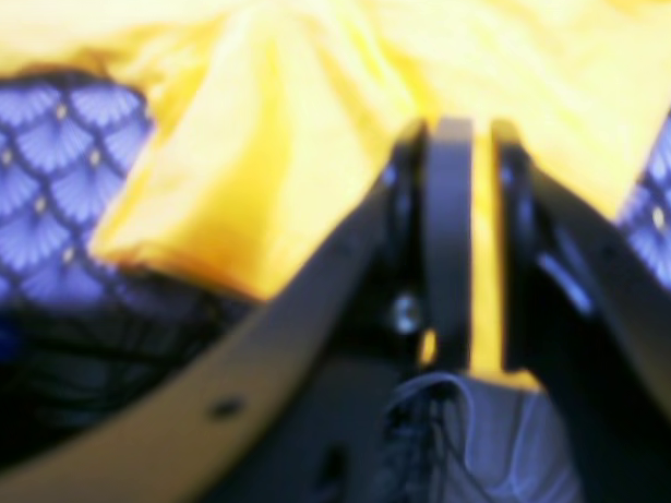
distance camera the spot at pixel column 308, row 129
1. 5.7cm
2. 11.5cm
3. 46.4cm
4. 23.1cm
4.
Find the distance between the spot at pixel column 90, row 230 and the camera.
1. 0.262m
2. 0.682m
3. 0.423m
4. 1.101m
1.
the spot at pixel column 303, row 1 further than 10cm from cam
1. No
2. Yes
2.
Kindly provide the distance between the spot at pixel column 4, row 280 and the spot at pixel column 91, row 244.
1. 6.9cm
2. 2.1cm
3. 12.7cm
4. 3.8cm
4.
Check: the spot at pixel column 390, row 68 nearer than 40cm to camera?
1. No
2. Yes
2.
